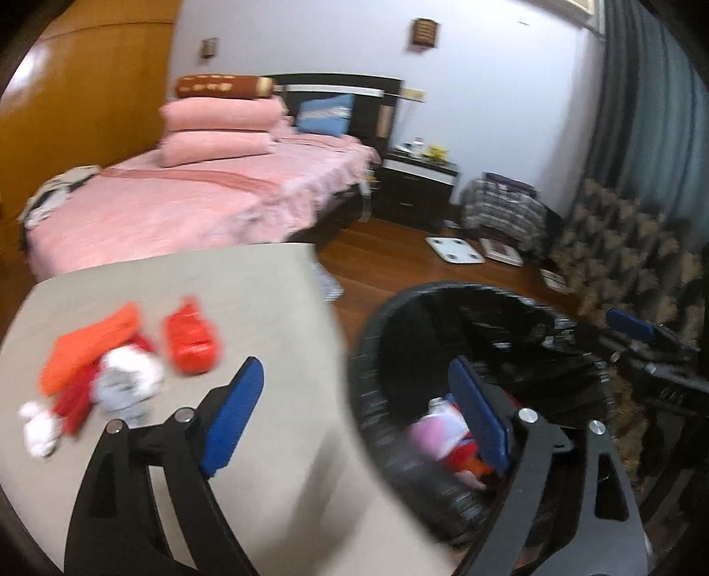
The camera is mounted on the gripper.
Query: Do you think the spot at (491, 122) or the spot at (194, 156) is closer to the camera? Format: JSON
Result: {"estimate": "spot at (194, 156)"}
Query: Looking at this photo, what's the depth of the spot at (333, 239) in meters? Format: JSON
Result: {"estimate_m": 1.51}
Query: How far is the spot at (499, 292) from where the picture was taken in meters? Format: JSON
Result: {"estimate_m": 0.37}
Query: Compute the depth of the spot at (531, 163) in camera coordinates. (Unit: meters) Format: JSON
Result: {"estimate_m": 1.57}
Query: Work out how far the spot at (499, 292) is from the spot at (516, 131). (Unit: meters) Format: JSON
Result: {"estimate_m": 1.89}
Query: does the spot at (461, 267) sit further than 1 m away from the lens
Format: JSON
Result: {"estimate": true}
Query: distance from camera to the spot at (516, 131) in meters? Format: JSON
Result: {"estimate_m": 1.49}
Query: Quick check: how far is the spot at (531, 163) from the spot at (461, 267) in meters? Format: JSON
Result: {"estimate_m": 1.09}
